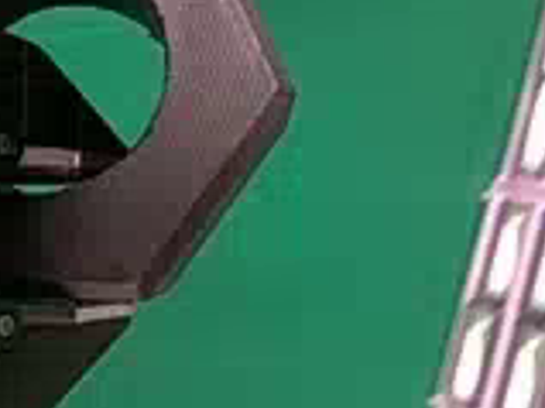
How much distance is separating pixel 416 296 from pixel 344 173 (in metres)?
0.11

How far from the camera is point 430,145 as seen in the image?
0.51 m

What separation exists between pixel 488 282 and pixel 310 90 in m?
0.19

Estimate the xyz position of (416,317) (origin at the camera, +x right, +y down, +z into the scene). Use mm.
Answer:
(103, 81, 521)

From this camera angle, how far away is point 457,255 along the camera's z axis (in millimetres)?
531

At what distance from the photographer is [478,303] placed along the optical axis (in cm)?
51.5

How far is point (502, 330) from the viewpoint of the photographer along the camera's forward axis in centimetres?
49.2

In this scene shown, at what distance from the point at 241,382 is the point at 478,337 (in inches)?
6.53

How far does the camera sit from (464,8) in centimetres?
50.9

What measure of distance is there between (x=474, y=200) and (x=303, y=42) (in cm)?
17.7

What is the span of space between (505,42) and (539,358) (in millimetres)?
233

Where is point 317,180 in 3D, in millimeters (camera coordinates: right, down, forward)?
(30, -15, 472)

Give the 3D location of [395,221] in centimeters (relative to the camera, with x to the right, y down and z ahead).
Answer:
(8.5, 1.2, 50.3)

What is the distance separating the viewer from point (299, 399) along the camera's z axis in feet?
1.61

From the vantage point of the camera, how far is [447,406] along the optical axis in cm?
51.7

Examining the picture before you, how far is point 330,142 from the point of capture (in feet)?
1.55

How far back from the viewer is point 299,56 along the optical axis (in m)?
0.46
